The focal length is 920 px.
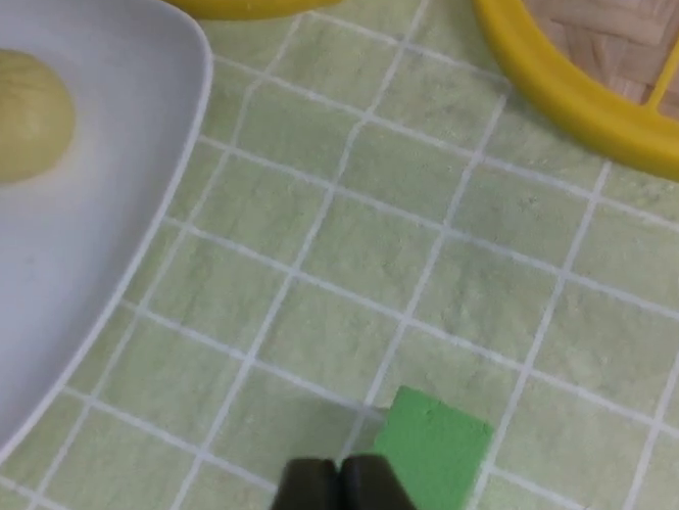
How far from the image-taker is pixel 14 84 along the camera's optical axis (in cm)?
36.6

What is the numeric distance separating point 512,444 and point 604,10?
183mm

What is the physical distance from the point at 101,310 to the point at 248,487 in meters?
0.088

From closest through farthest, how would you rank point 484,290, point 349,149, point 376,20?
point 484,290 < point 349,149 < point 376,20

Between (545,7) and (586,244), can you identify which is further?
(545,7)

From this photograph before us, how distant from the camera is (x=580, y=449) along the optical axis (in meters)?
0.342

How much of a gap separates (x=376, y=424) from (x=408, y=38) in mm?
178

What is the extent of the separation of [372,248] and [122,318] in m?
0.106

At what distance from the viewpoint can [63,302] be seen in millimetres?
369

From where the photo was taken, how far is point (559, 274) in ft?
1.208

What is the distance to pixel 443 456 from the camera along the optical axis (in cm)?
30.7

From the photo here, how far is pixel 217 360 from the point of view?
36.2 centimetres

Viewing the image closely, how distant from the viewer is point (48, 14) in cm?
42.1

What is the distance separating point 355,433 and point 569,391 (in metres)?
0.081

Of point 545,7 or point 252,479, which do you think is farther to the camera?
point 545,7

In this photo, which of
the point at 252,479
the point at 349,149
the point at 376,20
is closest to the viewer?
the point at 252,479

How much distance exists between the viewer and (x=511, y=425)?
1.136 feet

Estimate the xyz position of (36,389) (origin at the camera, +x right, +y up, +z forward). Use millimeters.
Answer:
(-115, -51, 346)

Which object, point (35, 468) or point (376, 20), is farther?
point (376, 20)

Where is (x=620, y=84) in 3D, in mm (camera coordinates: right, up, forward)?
(113, 69, 384)

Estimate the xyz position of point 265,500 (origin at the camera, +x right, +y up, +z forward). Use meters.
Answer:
(-0.027, -0.091, 0.339)

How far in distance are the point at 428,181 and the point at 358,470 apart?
0.944 feet

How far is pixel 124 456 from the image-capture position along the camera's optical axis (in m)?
0.348
